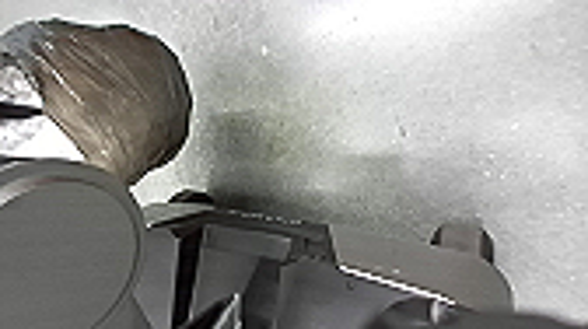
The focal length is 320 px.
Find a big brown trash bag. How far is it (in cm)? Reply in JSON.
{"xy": [103, 71], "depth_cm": 45.4}
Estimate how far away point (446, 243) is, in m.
0.43
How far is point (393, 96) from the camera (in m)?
0.57
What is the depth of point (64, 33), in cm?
45.0
